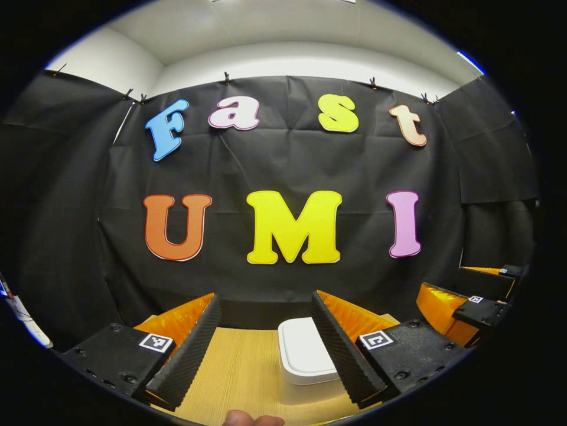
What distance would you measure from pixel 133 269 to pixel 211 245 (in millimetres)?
386

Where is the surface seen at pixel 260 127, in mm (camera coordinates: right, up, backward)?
(-86, 386, -680)

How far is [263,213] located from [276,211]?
0.045m

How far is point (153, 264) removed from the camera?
0.578 meters

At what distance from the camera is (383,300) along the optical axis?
641 mm

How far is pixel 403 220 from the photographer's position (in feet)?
2.087

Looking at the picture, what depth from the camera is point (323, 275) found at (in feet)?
2.059

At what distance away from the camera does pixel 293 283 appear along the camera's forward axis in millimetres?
625

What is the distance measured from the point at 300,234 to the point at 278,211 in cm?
11.7

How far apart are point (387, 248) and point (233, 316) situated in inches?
25.62

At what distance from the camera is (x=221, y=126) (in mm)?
661

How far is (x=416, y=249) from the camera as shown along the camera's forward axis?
0.632m

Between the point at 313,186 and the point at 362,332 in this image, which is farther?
the point at 313,186

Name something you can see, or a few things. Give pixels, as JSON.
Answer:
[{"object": "white garbage bin", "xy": [306, 355]}, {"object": "wooden table", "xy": [240, 373]}]

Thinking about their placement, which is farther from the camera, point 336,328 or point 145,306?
point 145,306

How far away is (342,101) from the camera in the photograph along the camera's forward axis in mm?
710

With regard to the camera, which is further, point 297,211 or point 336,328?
point 297,211

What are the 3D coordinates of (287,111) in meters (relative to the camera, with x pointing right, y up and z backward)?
(0.029, 0.484, -0.694)
